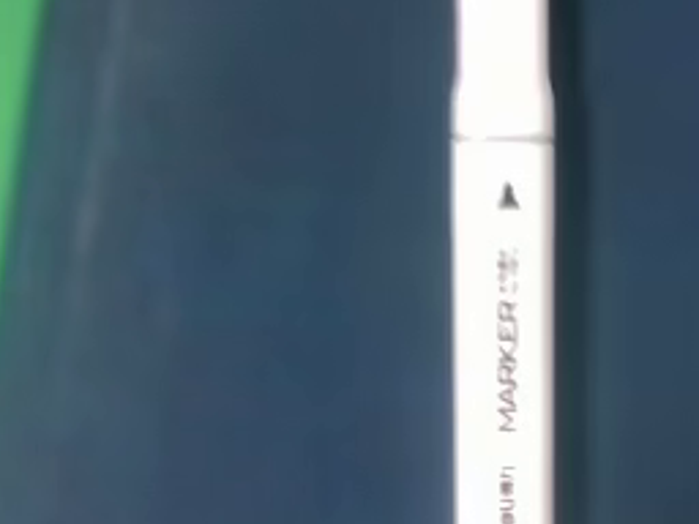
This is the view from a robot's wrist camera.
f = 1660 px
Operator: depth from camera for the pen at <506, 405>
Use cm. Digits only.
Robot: 27.4
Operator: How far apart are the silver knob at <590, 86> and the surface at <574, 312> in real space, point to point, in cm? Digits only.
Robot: Can't see any silver knob
